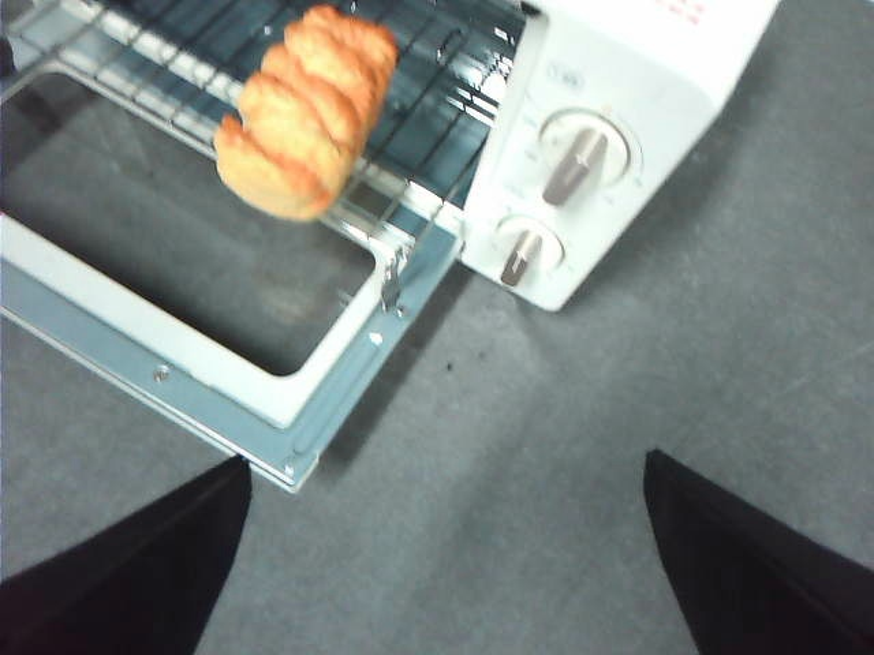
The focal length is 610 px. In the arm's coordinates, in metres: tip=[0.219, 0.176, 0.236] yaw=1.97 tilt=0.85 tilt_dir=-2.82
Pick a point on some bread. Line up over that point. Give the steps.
Bread: pixel (307, 111)
Spot straight below the gripper: (404, 575)
Offset right in the image ≈ -0.057 m
Offset up in the image ≈ 0.177 m
Image right, in the arm's axes = (cos(yaw), sin(yaw)) = (cos(1.97), sin(1.97)) = (-0.389, 0.921)
Image up, in the arm's axes = (-sin(yaw), cos(yaw)) = (-0.921, -0.389)
Move = offset right × image right + offset up × image up = -0.057 × (-0.389, 0.921) + 0.177 × (-0.921, -0.389) = (-0.141, -0.121) m
New position = tip + move = (0.219, 0.176) + (-0.141, -0.121) = (0.078, 0.055) m
Distance to move = √((-0.141)² + (-0.121)²) = 0.186 m
Lined up before moving (within 0.02 m)? 0.186 ≥ 0.02, so no
